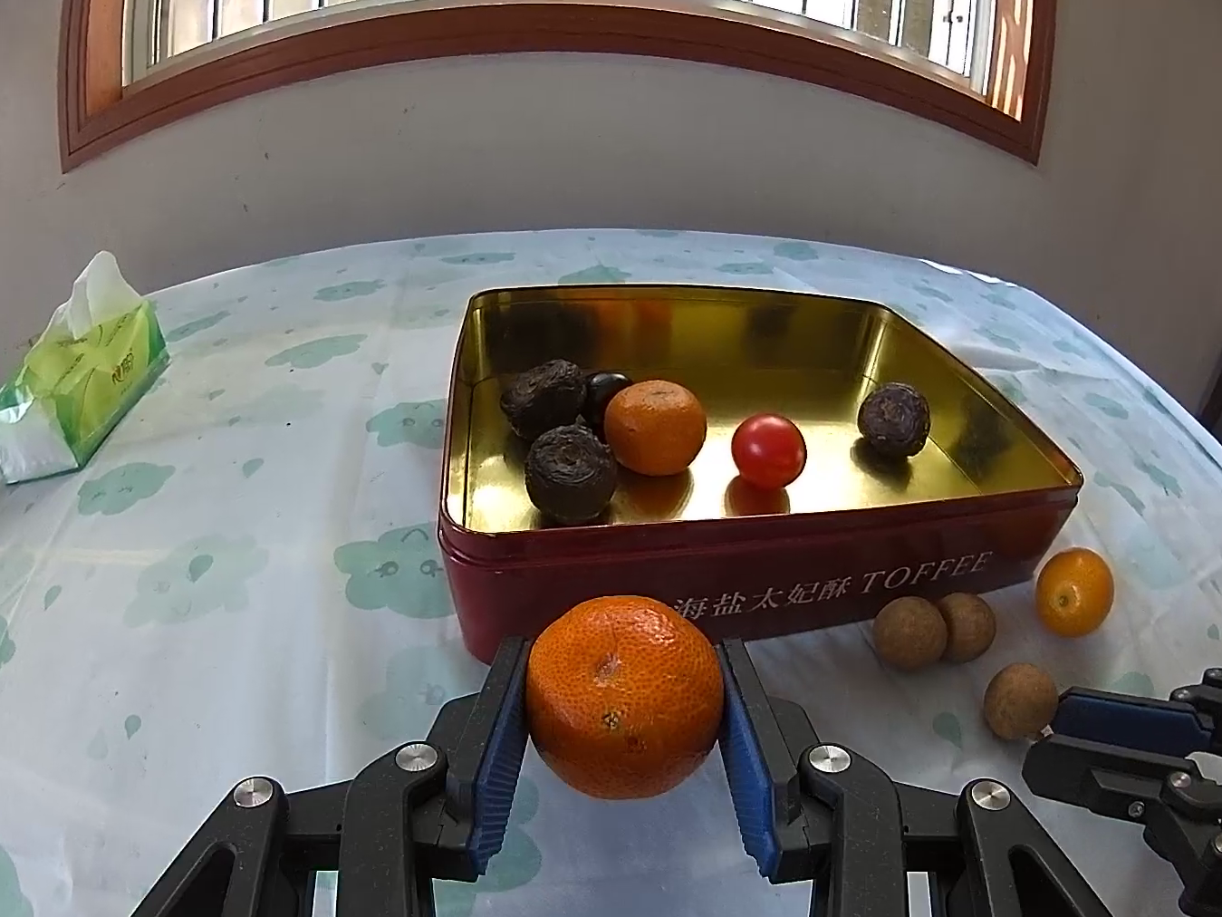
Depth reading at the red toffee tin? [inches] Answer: About 5.6 inches.
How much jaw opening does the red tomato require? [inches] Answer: About 1.2 inches.
